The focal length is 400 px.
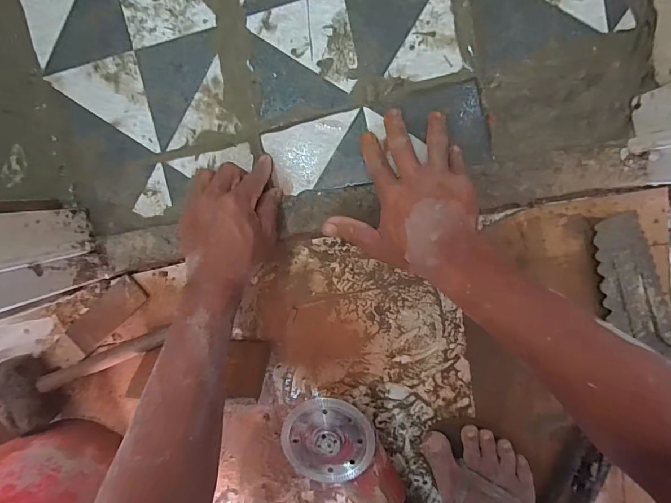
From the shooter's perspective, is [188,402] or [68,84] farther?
[68,84]

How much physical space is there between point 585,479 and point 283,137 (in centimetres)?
53.4

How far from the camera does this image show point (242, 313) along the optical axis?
1.636 ft

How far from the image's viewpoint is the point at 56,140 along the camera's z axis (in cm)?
48.9

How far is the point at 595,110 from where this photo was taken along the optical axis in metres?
0.414

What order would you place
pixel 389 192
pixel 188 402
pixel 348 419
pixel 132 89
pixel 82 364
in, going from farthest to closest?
pixel 82 364 > pixel 132 89 > pixel 348 419 > pixel 389 192 > pixel 188 402

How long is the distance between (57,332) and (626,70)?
2.450 feet

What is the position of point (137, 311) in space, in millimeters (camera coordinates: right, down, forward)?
(-258, 78, 519)

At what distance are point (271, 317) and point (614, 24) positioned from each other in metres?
0.488

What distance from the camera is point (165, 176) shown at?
0.481 meters

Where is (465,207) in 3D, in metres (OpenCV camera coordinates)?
(0.120, -0.040, 0.367)

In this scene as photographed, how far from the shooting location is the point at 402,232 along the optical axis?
37.4 centimetres

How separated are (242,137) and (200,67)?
9.2 centimetres

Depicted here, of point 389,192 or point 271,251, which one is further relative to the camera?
point 271,251

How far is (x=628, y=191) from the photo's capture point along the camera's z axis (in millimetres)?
431

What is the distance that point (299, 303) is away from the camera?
1.625 ft

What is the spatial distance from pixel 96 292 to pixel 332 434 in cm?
35.9

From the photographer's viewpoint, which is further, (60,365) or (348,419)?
(60,365)

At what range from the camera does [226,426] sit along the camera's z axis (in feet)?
1.749

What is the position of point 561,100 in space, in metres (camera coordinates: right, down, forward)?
(0.239, -0.159, 0.419)

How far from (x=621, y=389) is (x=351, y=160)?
321 mm

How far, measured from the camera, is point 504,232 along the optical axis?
44.9cm

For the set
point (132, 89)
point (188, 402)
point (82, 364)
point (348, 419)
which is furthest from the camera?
point (82, 364)
